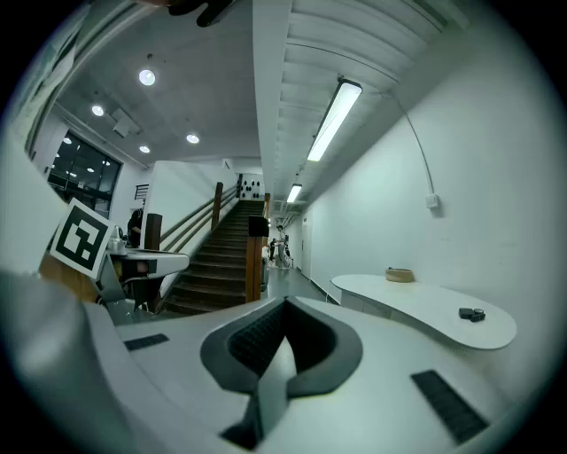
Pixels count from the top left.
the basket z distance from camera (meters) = 0.82
